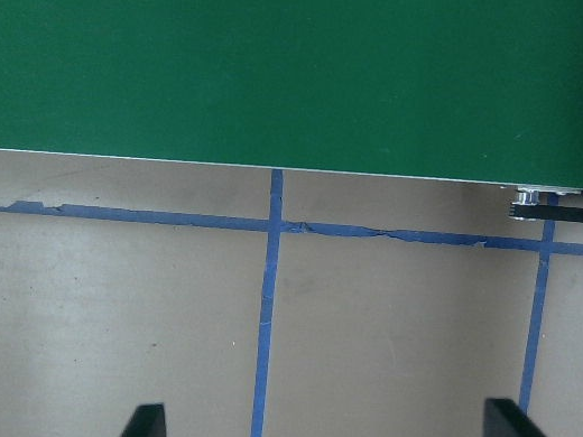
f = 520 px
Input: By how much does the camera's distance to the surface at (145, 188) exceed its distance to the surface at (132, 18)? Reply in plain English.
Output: Seen from the camera, the surface at (145, 188) lies further off than the surface at (132, 18) by about 0.082m.
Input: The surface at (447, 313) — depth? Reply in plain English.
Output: The surface at (447, 313) sits 0.460m from the camera.
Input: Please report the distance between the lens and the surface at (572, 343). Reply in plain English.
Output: The distance from the camera to the surface at (572, 343) is 0.472m.
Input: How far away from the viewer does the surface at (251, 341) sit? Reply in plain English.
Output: The z-distance from the camera to the surface at (251, 341) is 0.451m.
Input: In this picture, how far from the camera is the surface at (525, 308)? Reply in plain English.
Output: The camera is separated from the surface at (525, 308) by 0.465m.
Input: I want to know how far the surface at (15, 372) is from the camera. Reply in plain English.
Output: Seen from the camera, the surface at (15, 372) lies at a depth of 0.440m.
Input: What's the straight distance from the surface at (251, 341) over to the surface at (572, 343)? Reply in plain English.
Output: Straight-line distance, the surface at (251, 341) to the surface at (572, 343): 0.288m.
